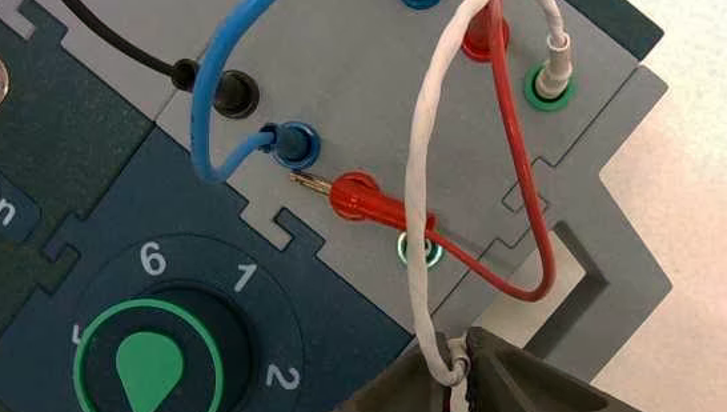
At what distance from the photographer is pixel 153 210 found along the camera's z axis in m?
0.18

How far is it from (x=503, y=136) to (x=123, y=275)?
120mm

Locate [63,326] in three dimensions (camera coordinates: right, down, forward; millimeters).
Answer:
(-91, 37, 181)

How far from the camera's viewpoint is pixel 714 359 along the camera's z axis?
0.22 metres

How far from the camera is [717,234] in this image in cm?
22.3

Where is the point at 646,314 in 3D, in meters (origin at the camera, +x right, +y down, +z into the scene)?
(0.079, 0.030, 0.149)

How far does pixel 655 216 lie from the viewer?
0.23 m

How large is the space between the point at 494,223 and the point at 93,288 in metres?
0.12

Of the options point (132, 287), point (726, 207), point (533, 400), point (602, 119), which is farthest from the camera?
point (726, 207)

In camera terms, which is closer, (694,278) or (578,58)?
(578,58)

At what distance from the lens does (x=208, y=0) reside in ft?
0.57

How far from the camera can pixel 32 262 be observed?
183mm

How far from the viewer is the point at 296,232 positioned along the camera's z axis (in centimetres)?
16.8

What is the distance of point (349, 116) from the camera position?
16.5cm

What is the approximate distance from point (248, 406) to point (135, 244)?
0.06m

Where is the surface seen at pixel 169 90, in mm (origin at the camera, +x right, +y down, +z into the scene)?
(-56, -33, 175)

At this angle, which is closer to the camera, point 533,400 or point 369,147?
point 533,400

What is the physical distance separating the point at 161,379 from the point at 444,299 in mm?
79

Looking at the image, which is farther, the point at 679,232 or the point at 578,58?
the point at 679,232

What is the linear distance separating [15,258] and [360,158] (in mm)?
111

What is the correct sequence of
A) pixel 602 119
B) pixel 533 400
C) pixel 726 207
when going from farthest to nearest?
pixel 726 207 → pixel 602 119 → pixel 533 400

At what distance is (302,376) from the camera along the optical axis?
0.549ft
